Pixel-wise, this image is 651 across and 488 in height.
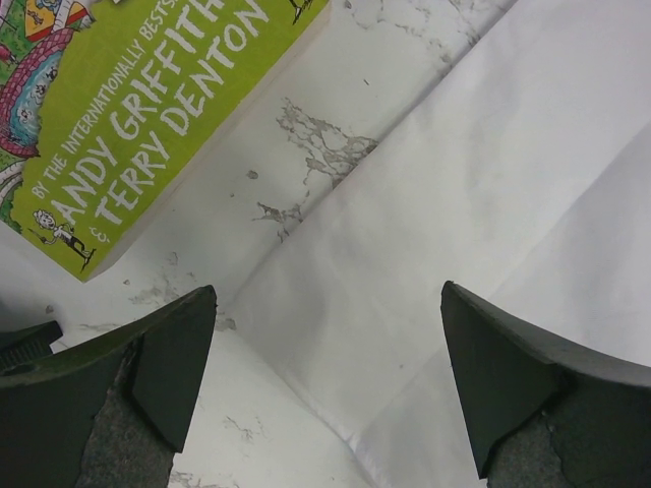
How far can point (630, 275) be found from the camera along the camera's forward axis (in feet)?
0.687

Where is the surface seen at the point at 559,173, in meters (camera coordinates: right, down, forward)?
(0.113, -0.036, 0.195)

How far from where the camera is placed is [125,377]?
0.274 ft

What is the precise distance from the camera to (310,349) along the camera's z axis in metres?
0.205

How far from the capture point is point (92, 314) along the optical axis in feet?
0.630

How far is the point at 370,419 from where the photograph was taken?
217 mm

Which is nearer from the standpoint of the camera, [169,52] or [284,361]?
[169,52]

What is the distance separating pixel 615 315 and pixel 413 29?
0.183 meters

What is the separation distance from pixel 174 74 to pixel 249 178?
0.209ft

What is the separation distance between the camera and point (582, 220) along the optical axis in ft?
0.658

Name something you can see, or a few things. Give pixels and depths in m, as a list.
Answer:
- green book (132, 112): 0.129 m
- shirt (427, 234): 0.197 m

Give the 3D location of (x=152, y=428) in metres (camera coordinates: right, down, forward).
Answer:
(-0.043, 0.044, 0.095)

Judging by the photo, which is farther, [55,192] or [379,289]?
[379,289]

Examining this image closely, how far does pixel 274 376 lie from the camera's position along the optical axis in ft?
0.679

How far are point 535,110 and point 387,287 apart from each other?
4.34 inches

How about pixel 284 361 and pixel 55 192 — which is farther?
pixel 284 361

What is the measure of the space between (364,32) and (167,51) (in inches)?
3.51

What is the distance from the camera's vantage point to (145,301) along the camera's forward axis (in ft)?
0.633
